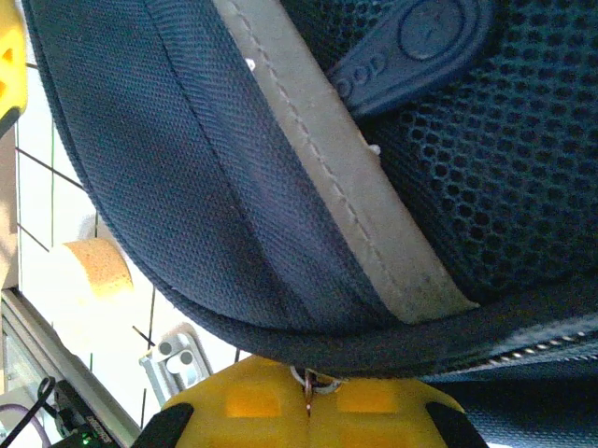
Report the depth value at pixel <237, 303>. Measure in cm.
7.3 cm.
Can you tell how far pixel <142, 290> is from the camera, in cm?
31.4 cm.
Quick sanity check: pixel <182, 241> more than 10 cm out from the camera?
No.
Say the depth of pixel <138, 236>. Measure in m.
0.081 m.
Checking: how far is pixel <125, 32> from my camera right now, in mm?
89 mm.
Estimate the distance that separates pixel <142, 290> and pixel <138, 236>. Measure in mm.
258 mm.
